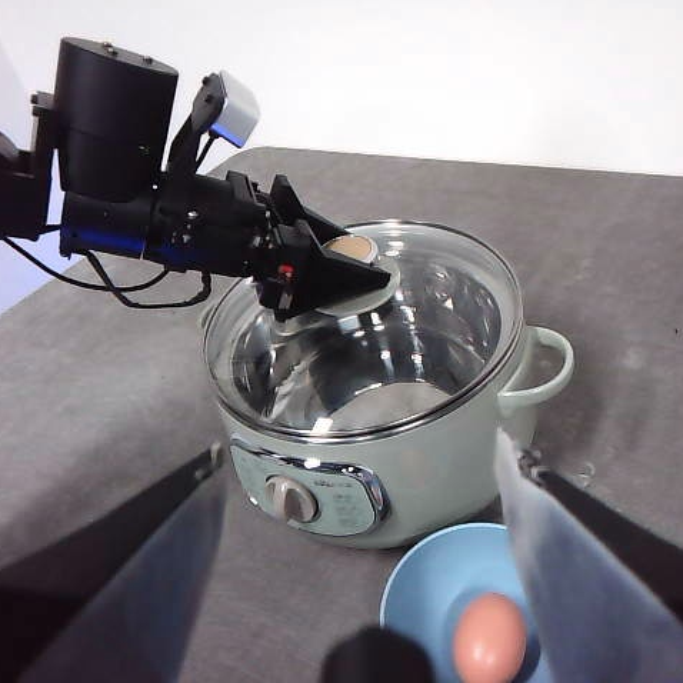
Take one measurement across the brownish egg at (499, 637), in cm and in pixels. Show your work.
True span ≈ 4.2 cm
Edges: (453, 637), (526, 637)
Span in the image = 526 - 453 = 73 px
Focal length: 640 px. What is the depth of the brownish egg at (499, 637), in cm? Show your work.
Depth = focal length × true span / span in the image = 640 × 4.2 / 73 = 36.8 cm
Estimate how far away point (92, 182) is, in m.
0.332
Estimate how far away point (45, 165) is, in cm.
32.5
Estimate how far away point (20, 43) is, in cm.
122.7
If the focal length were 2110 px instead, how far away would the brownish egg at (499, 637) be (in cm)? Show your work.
Depth = focal length × true span / span in the image = 2110 × 4.2 / 73 = 121.4 cm
